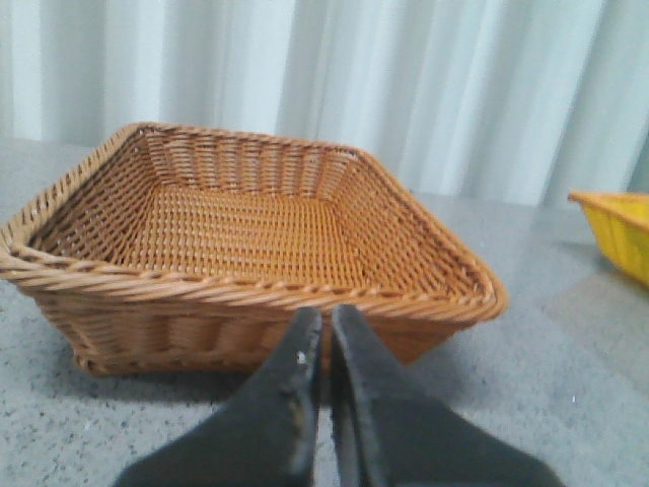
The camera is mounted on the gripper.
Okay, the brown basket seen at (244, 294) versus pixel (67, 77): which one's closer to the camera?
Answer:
The brown basket seen at (244, 294).
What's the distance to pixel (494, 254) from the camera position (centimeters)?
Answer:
49.8 cm.
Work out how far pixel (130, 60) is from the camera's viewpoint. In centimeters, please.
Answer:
61.6 cm.
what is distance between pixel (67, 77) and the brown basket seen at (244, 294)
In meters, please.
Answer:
0.544 m.
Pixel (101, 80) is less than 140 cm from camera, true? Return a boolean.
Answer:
True
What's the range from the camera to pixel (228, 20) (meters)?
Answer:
0.618 m.
